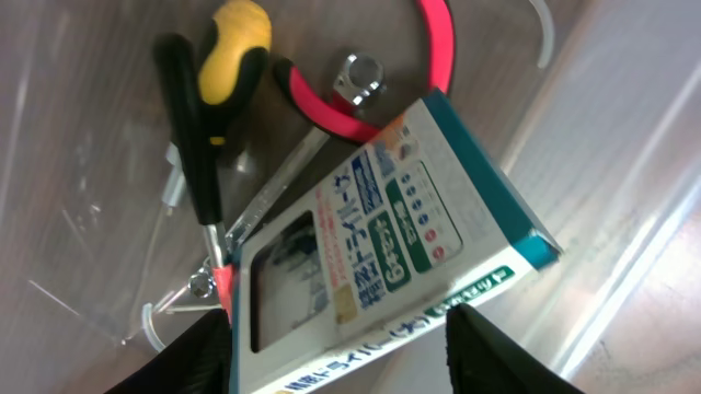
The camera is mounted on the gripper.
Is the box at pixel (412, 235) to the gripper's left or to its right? right
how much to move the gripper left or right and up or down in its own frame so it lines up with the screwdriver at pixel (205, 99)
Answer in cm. left: 6.6 / up: 4.2
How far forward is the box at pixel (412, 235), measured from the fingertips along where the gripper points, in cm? 2.9
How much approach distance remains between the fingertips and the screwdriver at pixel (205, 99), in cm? 9.3
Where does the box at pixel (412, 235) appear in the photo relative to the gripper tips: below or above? above
